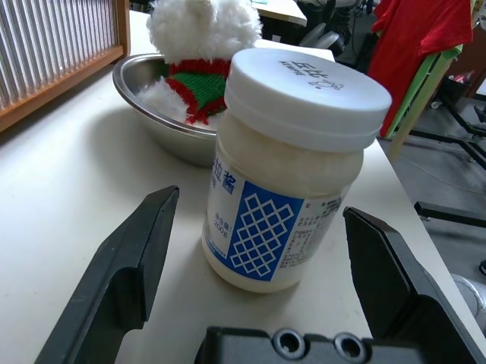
How long is the white bottle at pixel [304, 114], measured along its longest visible side in inches? A rough figure will do. Answer: 4 inches
I'm about to grab the white bottle at pixel [304, 114]. How wide is it in inches? A rough figure will do. Answer: 2 inches
Which one's further back, the toy at pixel [198, 34] or the steel bowl at pixel [135, 72]? Answer: the steel bowl
